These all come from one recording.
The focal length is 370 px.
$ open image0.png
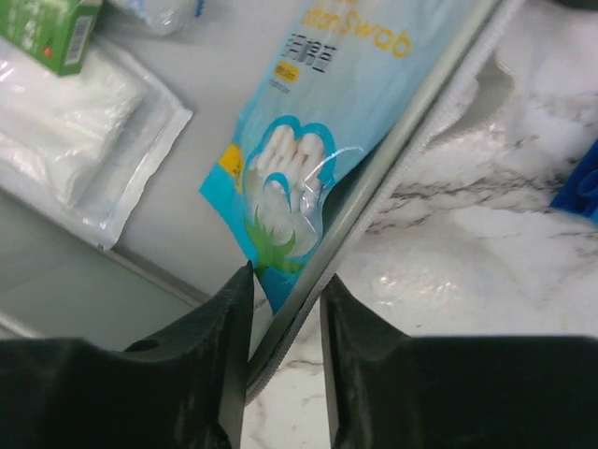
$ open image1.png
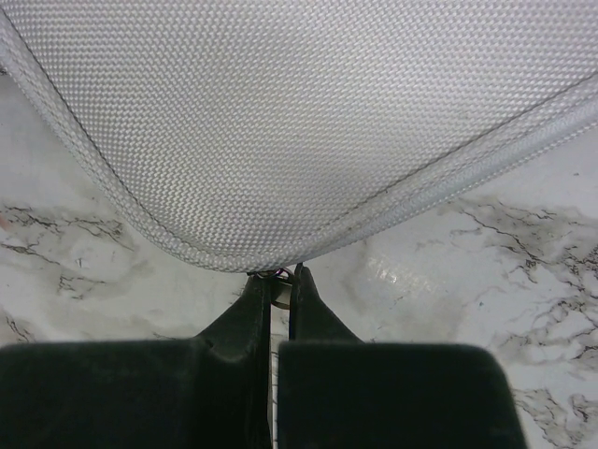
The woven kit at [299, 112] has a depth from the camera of 9 cm.
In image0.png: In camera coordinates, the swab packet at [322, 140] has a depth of 12 cm.
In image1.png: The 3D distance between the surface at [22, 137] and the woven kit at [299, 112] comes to 18 cm.
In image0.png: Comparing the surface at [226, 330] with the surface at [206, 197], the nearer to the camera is the surface at [226, 330].
